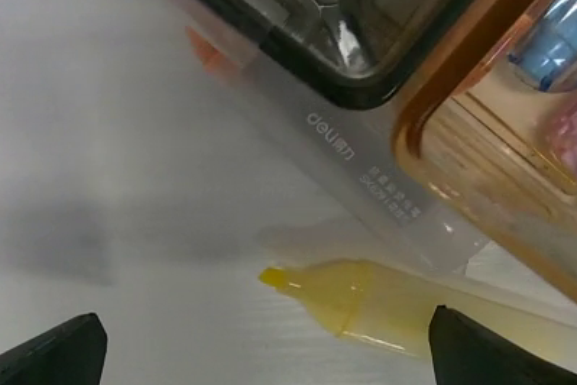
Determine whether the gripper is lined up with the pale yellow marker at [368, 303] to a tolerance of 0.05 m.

Yep.

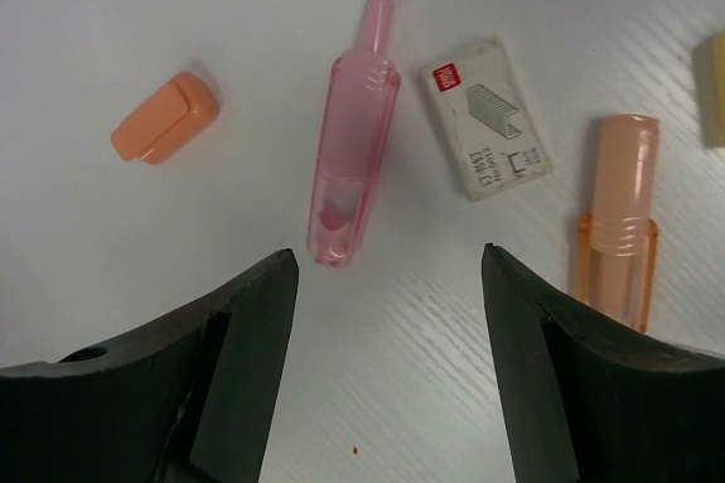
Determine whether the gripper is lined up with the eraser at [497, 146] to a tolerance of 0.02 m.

Nope.

